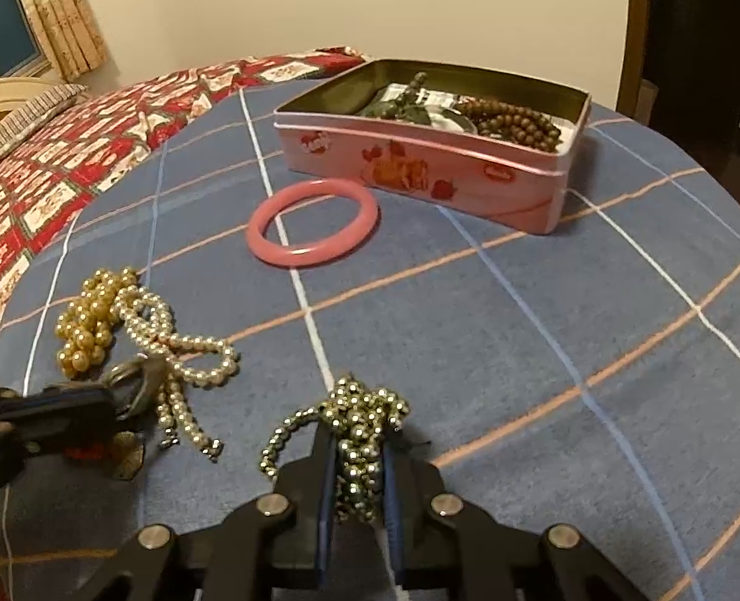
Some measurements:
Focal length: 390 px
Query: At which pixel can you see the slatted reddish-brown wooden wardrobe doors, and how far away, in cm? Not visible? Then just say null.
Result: null
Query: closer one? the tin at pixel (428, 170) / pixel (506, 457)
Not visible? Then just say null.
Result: Pixel (506, 457)
